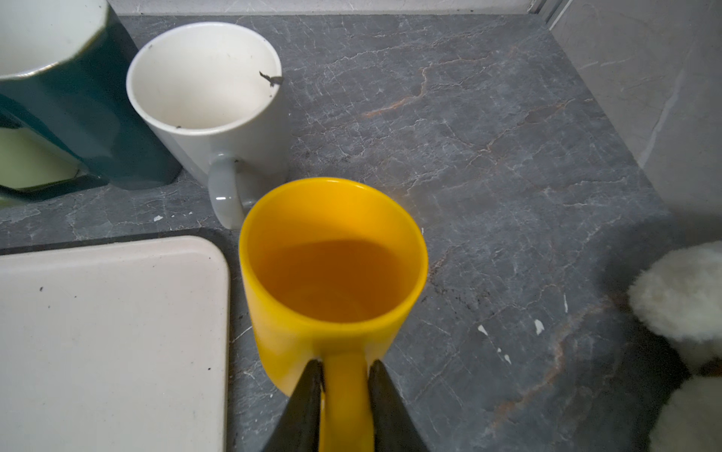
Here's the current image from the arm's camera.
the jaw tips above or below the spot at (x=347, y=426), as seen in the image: above
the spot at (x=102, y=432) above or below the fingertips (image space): below
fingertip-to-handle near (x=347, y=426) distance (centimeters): 2.7
